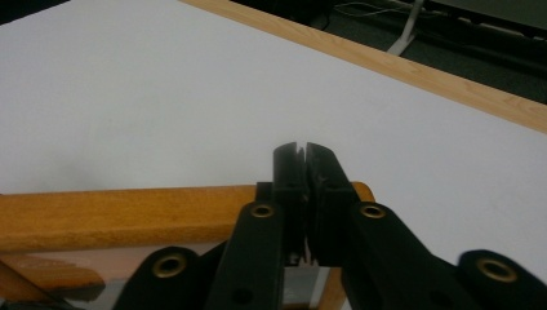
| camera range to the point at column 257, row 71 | 0.370 m |
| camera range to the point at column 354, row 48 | 0.443 m |
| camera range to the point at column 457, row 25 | 1.685 m |
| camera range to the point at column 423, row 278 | 0.049 m |
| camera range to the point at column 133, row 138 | 0.293 m |
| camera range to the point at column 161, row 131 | 0.301 m |
